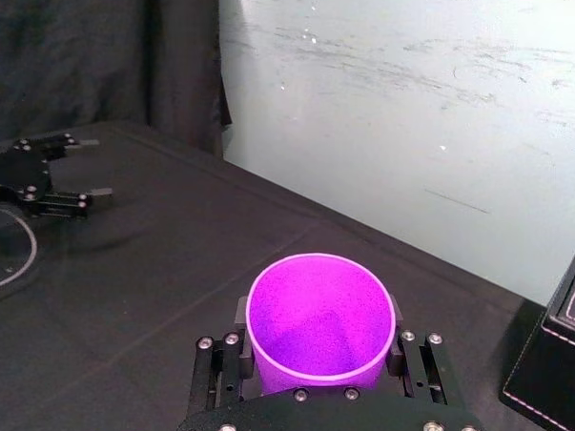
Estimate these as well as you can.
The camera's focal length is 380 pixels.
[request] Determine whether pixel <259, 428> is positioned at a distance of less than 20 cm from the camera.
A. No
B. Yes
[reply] B. Yes
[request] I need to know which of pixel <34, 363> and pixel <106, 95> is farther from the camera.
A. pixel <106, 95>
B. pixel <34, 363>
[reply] A. pixel <106, 95>
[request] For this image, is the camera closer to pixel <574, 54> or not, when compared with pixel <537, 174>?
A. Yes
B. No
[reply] A. Yes
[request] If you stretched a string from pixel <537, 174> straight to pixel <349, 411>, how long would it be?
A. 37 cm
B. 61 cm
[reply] B. 61 cm
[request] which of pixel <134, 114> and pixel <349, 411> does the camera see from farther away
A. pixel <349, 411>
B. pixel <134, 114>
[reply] B. pixel <134, 114>
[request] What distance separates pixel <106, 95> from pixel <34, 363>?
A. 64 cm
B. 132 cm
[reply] A. 64 cm
